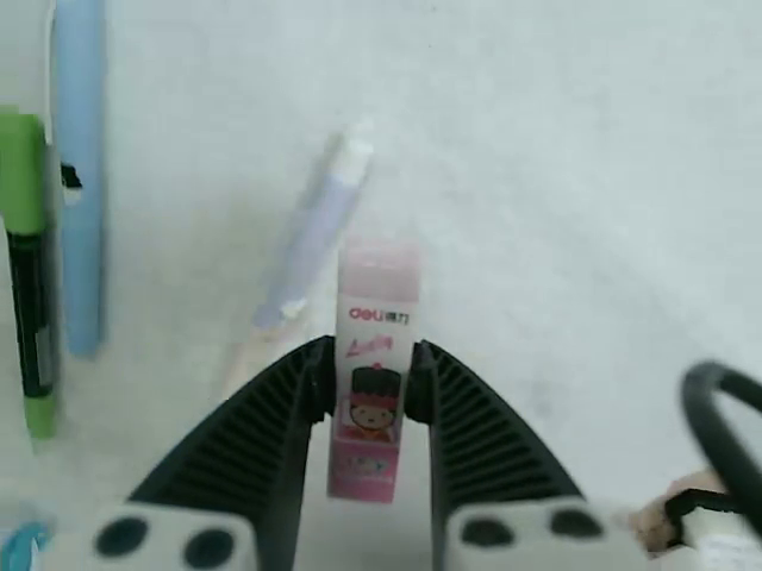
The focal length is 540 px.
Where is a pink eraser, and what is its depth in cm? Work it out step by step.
Position in the image: (382, 339)
Opposite edges: (336, 369), (407, 373)
Apparent size = sqrt((407 - 336)^2 + (373 - 369)^2) = 71 px
Actual size: about 1.7 cm
Depth = focal length * actual size / apparent size = 540 * 1.7 / 71 = 12.9 cm
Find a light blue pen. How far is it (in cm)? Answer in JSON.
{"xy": [77, 23], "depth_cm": 16.6}
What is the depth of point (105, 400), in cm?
22.7
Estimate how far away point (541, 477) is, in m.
0.090
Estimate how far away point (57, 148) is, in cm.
18.1
